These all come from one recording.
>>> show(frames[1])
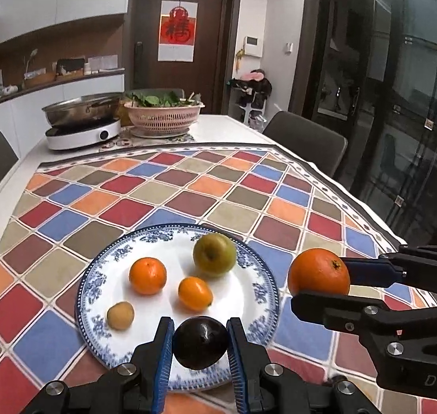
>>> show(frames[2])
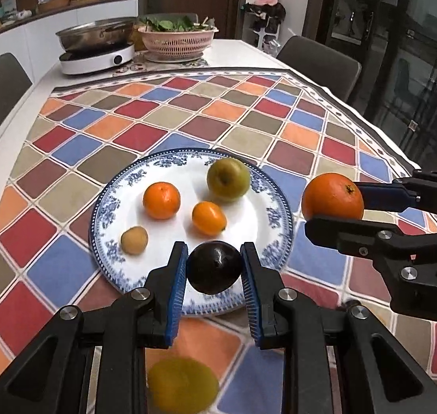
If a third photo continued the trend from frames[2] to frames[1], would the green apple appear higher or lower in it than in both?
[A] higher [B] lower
B
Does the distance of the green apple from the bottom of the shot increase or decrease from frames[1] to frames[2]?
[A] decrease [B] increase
B
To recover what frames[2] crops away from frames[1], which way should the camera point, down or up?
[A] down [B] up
B
